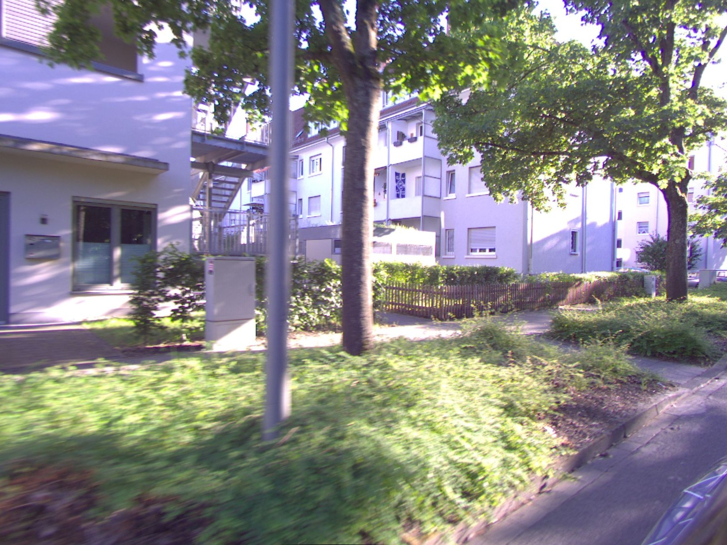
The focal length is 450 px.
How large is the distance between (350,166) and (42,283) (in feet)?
25.3

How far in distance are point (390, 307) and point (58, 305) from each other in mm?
7990

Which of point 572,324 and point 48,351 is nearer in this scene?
point 48,351

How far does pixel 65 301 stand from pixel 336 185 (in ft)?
80.9

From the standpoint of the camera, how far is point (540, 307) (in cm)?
1469

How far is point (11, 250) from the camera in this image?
8.33 m

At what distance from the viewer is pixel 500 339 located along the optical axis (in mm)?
7199

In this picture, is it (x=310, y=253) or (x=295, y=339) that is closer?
(x=295, y=339)

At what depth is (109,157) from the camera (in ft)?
29.0

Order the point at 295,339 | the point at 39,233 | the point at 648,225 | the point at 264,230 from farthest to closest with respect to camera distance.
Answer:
the point at 648,225 → the point at 264,230 → the point at 39,233 → the point at 295,339

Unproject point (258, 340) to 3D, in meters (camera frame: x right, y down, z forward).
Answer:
(-1.82, 1.13, 7.74)

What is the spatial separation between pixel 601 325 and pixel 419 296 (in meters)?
4.32

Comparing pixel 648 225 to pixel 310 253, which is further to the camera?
pixel 648 225

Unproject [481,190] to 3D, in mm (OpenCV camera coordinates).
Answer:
(5912, -3954, 23000)

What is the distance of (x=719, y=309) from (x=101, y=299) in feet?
46.5

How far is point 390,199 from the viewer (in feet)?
85.5

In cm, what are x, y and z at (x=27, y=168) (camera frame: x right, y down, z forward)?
(-659, -197, 845)

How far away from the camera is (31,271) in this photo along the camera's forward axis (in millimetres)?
8536

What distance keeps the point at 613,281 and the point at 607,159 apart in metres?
8.65

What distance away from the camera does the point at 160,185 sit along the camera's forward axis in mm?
10190

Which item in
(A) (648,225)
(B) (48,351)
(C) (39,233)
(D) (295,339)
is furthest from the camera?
(A) (648,225)

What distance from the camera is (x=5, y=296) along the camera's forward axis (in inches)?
328

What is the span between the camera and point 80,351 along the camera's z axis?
6.34 m
